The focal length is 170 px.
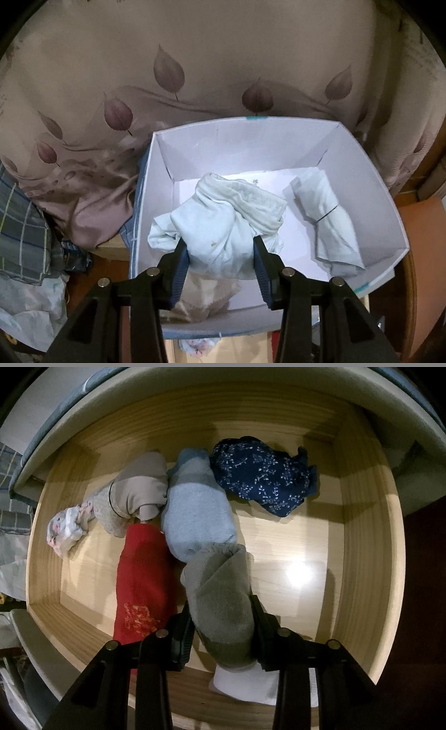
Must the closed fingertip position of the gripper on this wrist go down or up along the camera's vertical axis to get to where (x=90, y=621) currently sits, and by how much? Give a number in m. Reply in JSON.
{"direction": "down", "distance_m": 0.054}

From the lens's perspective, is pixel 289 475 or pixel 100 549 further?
pixel 100 549

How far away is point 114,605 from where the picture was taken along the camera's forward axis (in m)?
0.168

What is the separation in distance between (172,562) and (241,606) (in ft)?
0.276

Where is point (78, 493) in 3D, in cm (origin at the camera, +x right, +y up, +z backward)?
(-24.2, 10.8, -20.7)

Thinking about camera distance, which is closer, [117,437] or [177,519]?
[177,519]

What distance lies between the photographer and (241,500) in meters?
0.158

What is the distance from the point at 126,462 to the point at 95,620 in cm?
22.2

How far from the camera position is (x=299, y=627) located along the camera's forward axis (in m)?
0.141

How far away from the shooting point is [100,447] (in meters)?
0.196

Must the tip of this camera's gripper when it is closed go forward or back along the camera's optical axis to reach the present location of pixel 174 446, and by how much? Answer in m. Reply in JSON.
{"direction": "forward", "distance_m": 0.047}

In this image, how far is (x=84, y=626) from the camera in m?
0.165

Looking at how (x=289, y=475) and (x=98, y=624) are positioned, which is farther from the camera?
(x=98, y=624)

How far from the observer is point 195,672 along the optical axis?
0.147 meters

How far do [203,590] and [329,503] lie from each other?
150 mm

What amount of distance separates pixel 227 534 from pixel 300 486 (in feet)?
0.237

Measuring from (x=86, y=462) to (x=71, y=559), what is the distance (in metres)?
0.176

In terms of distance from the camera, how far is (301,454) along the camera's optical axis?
12.5 cm

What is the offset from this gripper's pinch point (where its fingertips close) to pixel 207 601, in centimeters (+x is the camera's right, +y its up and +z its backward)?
(-0.8, 1.2, 3.9)

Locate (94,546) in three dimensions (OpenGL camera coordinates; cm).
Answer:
(-16.3, 1.2, -18.1)

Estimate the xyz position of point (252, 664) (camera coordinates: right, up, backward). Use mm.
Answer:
(19, -63, -84)

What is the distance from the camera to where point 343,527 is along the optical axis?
142 millimetres

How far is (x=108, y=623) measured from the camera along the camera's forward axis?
0.558 ft

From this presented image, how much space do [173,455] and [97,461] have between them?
0.166m

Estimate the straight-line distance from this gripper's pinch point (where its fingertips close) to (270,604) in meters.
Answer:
0.048
